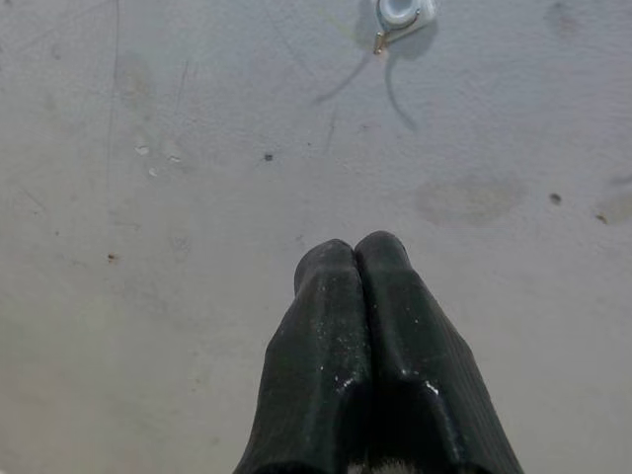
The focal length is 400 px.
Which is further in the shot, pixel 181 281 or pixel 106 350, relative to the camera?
pixel 106 350

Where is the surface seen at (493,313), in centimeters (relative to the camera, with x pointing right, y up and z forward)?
(16.2, -7.5, 36.6)

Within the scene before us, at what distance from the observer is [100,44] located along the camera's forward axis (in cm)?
44.7

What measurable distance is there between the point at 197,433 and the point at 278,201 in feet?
1.174

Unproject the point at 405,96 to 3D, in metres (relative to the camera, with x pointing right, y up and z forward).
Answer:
(0.077, 0.118, 0.347)

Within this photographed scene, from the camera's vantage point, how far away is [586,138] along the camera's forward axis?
0.310m

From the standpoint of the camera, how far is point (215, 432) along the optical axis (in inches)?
21.11

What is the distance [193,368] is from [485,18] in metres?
0.501

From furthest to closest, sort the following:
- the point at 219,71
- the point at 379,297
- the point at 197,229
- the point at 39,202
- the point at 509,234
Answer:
the point at 39,202 → the point at 197,229 → the point at 219,71 → the point at 509,234 → the point at 379,297

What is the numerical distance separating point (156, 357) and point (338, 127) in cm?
39.5

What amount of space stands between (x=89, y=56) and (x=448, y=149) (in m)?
0.411

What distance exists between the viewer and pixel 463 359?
0.061 meters

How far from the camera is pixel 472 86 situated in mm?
327

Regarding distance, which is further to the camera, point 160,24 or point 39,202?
point 39,202

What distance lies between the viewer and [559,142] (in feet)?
1.040

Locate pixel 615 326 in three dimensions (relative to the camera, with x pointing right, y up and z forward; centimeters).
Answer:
(25.2, -8.0, 33.6)

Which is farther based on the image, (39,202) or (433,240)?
(39,202)

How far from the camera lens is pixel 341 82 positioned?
0.364 m

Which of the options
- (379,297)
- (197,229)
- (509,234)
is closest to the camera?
(379,297)

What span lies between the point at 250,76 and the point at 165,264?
24.9cm

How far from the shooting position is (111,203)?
1.642ft

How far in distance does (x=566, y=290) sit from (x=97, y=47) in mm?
540

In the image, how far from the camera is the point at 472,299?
0.369m
